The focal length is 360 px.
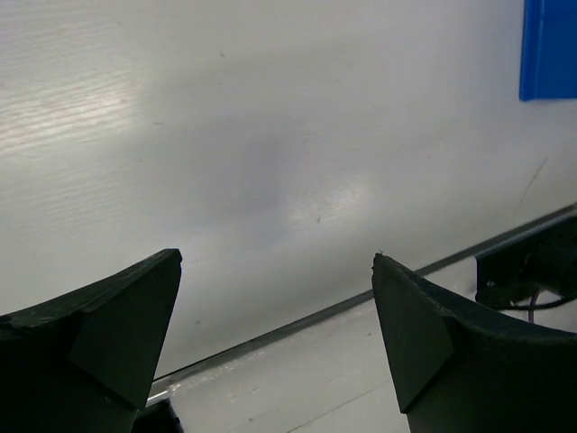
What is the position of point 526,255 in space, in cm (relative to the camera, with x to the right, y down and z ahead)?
(32.8, 5.0, 48.4)

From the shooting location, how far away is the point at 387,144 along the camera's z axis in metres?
0.371

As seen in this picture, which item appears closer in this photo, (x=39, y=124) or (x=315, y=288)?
(x=39, y=124)

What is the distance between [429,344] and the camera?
0.087 meters

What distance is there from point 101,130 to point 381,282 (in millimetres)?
252

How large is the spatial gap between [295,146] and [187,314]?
0.642 feet

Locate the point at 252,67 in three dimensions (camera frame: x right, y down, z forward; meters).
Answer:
(-0.031, -0.131, 0.303)

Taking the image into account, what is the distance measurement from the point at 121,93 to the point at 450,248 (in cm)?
40.3

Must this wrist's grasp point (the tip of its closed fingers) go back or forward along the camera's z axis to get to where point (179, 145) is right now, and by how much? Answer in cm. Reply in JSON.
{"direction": "forward", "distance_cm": 15.2}

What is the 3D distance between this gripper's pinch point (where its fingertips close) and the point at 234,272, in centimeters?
21.4

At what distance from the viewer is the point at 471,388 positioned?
68 millimetres

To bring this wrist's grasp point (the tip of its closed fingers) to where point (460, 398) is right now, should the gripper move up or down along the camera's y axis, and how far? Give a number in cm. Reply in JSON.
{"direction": "down", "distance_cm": 2.0}

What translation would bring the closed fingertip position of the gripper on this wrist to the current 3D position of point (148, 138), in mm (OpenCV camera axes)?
(-110, -84, 142)

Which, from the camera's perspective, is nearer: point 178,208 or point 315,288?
point 178,208

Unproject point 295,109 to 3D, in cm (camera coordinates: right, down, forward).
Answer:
(0.6, -10.2, 32.7)

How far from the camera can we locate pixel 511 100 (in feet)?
1.354

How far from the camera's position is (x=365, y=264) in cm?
40.9

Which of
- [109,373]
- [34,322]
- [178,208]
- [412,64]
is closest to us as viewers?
[34,322]

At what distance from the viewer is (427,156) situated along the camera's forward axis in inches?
15.54

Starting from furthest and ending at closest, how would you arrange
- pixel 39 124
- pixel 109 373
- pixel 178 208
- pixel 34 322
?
1. pixel 178 208
2. pixel 39 124
3. pixel 109 373
4. pixel 34 322

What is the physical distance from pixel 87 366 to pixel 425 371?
0.083 meters

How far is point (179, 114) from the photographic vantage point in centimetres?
29.5

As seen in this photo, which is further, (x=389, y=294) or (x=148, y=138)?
(x=148, y=138)

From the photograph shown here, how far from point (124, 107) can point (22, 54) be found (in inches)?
2.83

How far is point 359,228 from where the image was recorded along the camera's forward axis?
39.1 cm

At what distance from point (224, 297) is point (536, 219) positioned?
1.446ft

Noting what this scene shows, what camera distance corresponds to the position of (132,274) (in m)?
0.111
